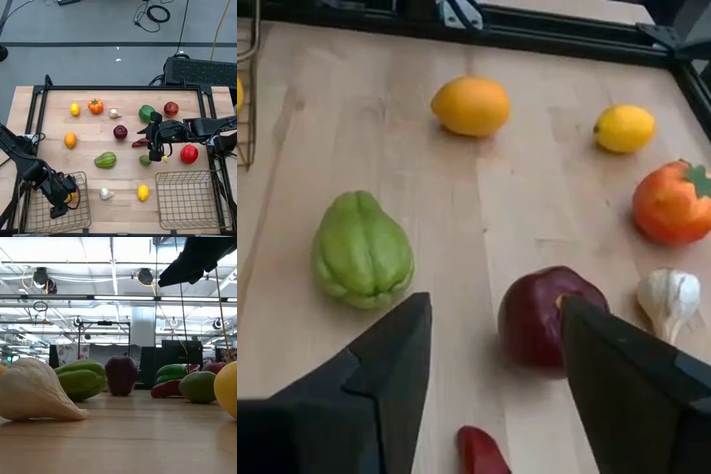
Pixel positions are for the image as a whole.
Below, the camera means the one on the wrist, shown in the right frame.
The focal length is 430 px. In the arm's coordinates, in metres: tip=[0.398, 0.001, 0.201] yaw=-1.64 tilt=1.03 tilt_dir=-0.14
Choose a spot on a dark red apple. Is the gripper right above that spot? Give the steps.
Dark red apple: at (541, 316)
Where the gripper would land: (435, 468)
Offset right in the picture ~ 0.056 m
Offset up in the picture ~ 0.071 m
Picture right, in the arm's axes = (cos(yaw), sin(yaw)) = (cos(-1.64), sin(-1.64)) = (-0.069, -0.998)
Picture up, in the arm's axes = (-sin(yaw), cos(yaw)) = (0.998, -0.069)
Move = offset right * picture right + offset up * picture up = 0.056 * (-0.069, -0.998) + 0.071 * (0.998, -0.069) = (0.067, -0.061) m
New position = tip + move = (0.398, 0.001) + (0.067, -0.061) = (0.465, -0.060) m
Distance to move = sqrt(0.067**2 + (-0.061)**2) = 0.091 m
Lined up (within 0.02 m)? 0.091 >= 0.02, so no
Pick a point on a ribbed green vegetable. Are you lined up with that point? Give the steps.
Ribbed green vegetable: at (361, 247)
Where the gripper would land: (435, 468)
Offset right in the picture ~ -0.061 m
Offset up in the picture ~ 0.121 m
Picture right, in the arm's axes = (cos(yaw), sin(yaw)) = (cos(-1.64), sin(-1.64)) = (-0.069, -0.998)
Picture up, in the arm's axes = (-sin(yaw), cos(yaw)) = (0.998, -0.069)
Move = offset right * picture right + offset up * picture up = -0.061 * (-0.069, -0.998) + 0.121 * (0.998, -0.069) = (0.125, 0.053) m
New position = tip + move = (0.398, 0.001) + (0.125, 0.053) = (0.523, 0.054) m
Distance to move = sqrt(0.125**2 + 0.053**2) = 0.136 m
Lined up (within 0.02 m)? 0.136 >= 0.02, so no
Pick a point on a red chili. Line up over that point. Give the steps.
Red chili: at (482, 452)
Where the gripper would land: (435, 468)
Offset right in the picture ~ 0.028 m
Offset up in the picture ~ 0.006 m
Picture right, in the arm's axes = (cos(yaw), sin(yaw)) = (cos(-1.64), sin(-1.64)) = (-0.069, -0.998)
Picture up, in the arm's axes = (-sin(yaw), cos(yaw)) = (0.998, -0.069)
Move = offset right * picture right + offset up * picture up = 0.028 * (-0.069, -0.998) + 0.006 * (0.998, -0.069) = (0.004, -0.028) m
New position = tip + move = (0.398, 0.001) + (0.004, -0.028) = (0.402, -0.027) m
Distance to move = sqrt(0.004**2 + (-0.028)**2) = 0.028 m
Lined up before the move (within 0.02 m)? 0.028 >= 0.02, so no
